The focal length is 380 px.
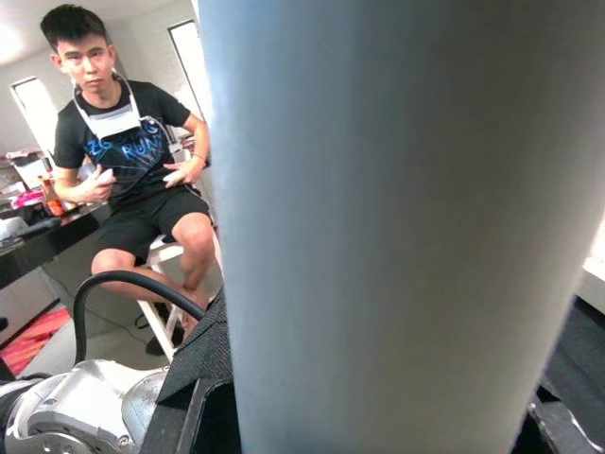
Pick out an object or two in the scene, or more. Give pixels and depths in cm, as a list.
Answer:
- person (133, 161): 132.2 cm

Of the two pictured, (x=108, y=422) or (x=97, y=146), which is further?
(x=97, y=146)

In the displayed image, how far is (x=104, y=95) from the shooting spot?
1.24m

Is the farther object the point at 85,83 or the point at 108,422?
the point at 85,83

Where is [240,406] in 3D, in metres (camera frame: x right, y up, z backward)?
(-0.010, -0.030, -0.063)

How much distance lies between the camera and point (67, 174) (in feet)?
4.15

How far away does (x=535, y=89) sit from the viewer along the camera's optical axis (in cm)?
3.9

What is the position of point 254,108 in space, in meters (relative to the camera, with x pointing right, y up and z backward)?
(-0.005, 0.013, -0.044)

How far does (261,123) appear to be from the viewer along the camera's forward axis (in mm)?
44

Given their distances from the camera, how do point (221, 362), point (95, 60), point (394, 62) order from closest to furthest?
point (394, 62) < point (221, 362) < point (95, 60)

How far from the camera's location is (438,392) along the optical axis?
0.06 m

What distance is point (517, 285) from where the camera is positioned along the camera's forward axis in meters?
0.05

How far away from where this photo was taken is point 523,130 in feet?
0.13

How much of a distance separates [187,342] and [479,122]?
0.196 feet

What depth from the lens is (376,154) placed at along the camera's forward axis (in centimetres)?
4.2

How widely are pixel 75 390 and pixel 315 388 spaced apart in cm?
22.7

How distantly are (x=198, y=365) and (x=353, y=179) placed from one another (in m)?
0.04
